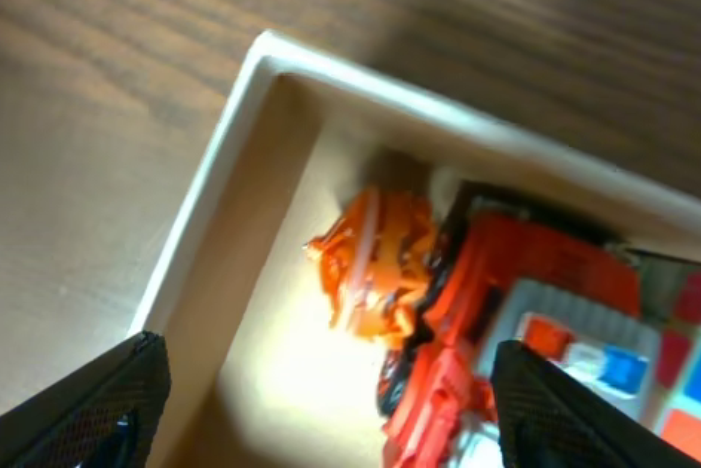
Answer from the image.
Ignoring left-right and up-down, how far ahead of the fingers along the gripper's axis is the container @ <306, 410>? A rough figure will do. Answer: 7 cm
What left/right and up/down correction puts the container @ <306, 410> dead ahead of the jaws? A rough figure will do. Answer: 1 cm left / 9 cm down
